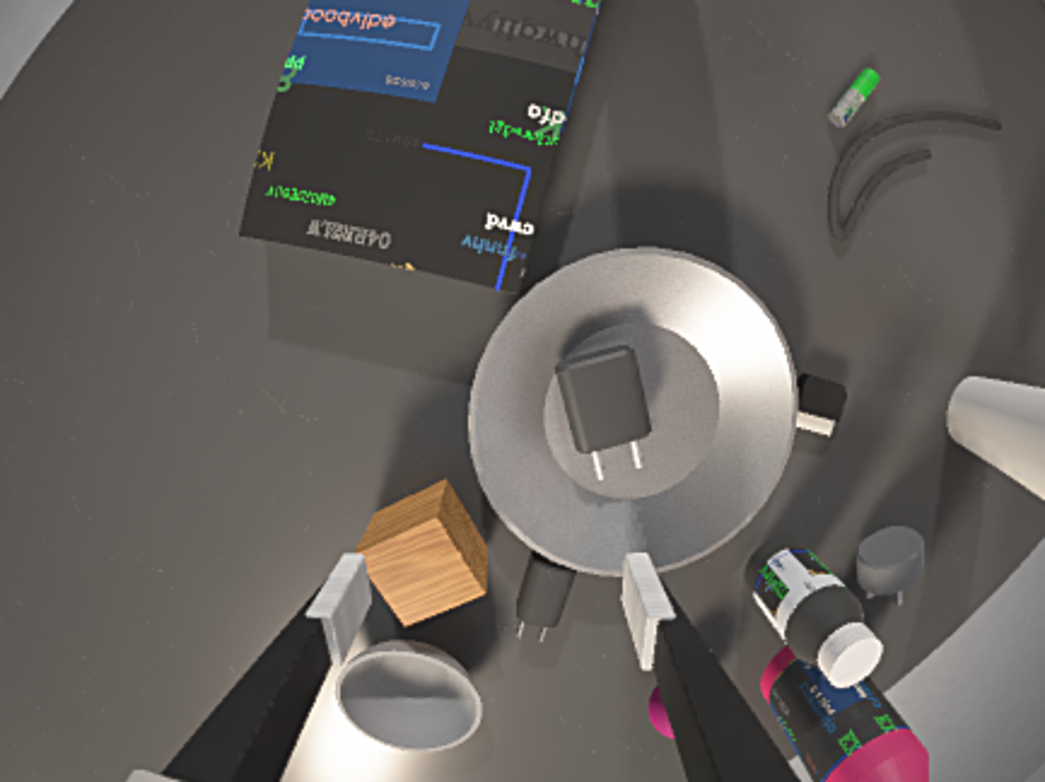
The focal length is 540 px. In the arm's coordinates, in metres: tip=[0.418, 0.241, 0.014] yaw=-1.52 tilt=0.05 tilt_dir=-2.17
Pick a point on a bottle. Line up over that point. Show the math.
Bottle: pixel (812, 609)
Going straight down, the gripper lands at: (497, 458)
Error right in the picture ≈ 0.148 m
Error up in the picture ≈ -0.067 m
Picture right, in the arm's axes = (cos(yaw), sin(yaw)) = (cos(-1.52), sin(-1.52)) = (0.051, -0.999)
Picture up, in the arm's axes = (-sin(yaw), cos(yaw)) = (0.999, 0.051)
Move = error right · picture right + error up · picture up = 0.148 · (0.051, -0.999) + (-0.067) · (0.999, 0.051) = (-0.059, -0.151) m
New position = tip + move = (0.418, 0.241) + (-0.059, -0.151) = (0.359, 0.090) m
Length of the move = √((-0.059)² + (-0.151)²) = 0.162 m
Lined up already (within 0.02 m)? 0.162 ≥ 0.02, so no
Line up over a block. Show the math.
Block: pixel (425, 553)
Going straight down, the gripper lands at: (497, 458)
Error right in the picture ≈ -0.033 m
Error up in the picture ≈ -0.034 m
Picture right, in the arm's axes = (cos(yaw), sin(yaw)) = (cos(-1.52), sin(-1.52)) = (0.051, -0.999)
Picture up, in the arm's axes = (-sin(yaw), cos(yaw)) = (0.999, 0.051)
Move = error right · picture right + error up · picture up = -0.033 · (0.051, -0.999) + (-0.034) · (0.999, 0.051) = (-0.036, 0.031) m
New position = tip + move = (0.418, 0.241) + (-0.036, 0.031) = (0.382, 0.272) m
Length of the move = √((-0.036)² + 0.031²) = 0.048 m
Lined up already (within 0.02 m)? 0.048 ≥ 0.02, so no
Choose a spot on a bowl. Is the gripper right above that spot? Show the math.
Bowl: pixel (409, 696)
Going straight down, the gripper lands at: (497, 458)
Error right in the picture ≈ -0.062 m
Error up in the picture ≈ -0.163 m
Picture right, in the arm's axes = (cos(yaw), sin(yaw)) = (cos(-1.52), sin(-1.52)) = (0.051, -0.999)
Picture up, in the arm's axes = (-sin(yaw), cos(yaw)) = (0.999, 0.051)
Move = error right · picture right + error up · picture up = -0.062 · (0.051, -0.999) + (-0.163) · (0.999, 0.051) = (-0.166, 0.054) m
New position = tip + move = (0.418, 0.241) + (-0.166, 0.054) = (0.252, 0.295) m
Length of the move = √((-0.166)² + 0.054²) = 0.175 m
Lined up (within 0.02 m)? 0.175 ≥ 0.02, so no
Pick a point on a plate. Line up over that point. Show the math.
Plate: pixel (693, 401)
Going straight down, the gripper lands at: (497, 458)
Error right in the picture ≈ 0.096 m
Error up in the picture ≈ 0.022 m
Picture right, in the arm's axes = (cos(yaw), sin(yaw)) = (cos(-1.52), sin(-1.52)) = (0.051, -0.999)
Picture up, in the arm's axes = (-sin(yaw), cos(yaw)) = (0.999, 0.051)
Move = error right · picture right + error up · picture up = 0.096 · (0.051, -0.999) + 0.022 · (0.999, 0.051) = (0.027, -0.095) m
New position = tip + move = (0.418, 0.241) + (0.027, -0.095) = (0.445, 0.146) m
Length of the move = √(0.027² + (-0.095)²) = 0.099 m
Lined up already (within 0.02 m)? 0.099 ≥ 0.02, so no
